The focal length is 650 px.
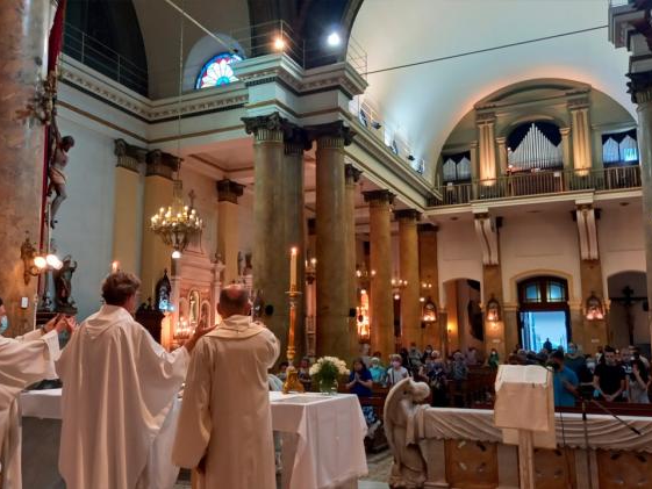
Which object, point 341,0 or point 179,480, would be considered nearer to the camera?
point 179,480

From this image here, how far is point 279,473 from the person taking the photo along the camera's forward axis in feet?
22.1

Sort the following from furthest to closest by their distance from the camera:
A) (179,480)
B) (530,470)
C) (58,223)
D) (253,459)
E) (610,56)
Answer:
1. (610,56)
2. (58,223)
3. (179,480)
4. (530,470)
5. (253,459)

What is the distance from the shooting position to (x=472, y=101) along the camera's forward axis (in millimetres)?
24611

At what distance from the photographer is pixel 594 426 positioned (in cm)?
585

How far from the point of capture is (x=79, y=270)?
46.7 feet

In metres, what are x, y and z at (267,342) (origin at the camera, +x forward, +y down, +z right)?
(3.65, 0.55, -0.33)

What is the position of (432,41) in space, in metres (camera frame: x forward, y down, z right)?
(18.97, -5.92, 3.11)

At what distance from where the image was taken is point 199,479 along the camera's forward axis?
11.6 feet

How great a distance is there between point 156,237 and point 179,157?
7.13 feet

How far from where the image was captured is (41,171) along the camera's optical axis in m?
7.00

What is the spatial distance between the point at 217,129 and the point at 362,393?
26.8ft

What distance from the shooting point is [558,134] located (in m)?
24.2

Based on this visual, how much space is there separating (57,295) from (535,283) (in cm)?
1801

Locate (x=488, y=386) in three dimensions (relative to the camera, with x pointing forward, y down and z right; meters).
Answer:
(14.76, 3.20, 3.67)

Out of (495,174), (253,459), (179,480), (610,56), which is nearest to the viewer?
(253,459)

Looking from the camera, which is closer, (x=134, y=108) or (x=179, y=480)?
(x=179, y=480)

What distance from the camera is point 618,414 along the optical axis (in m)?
7.35

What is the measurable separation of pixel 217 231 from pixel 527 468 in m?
15.4

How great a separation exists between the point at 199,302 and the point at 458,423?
12188 millimetres

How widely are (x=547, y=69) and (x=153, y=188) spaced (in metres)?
14.6

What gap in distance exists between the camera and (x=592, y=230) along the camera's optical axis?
22731mm

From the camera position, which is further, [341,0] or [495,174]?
[495,174]
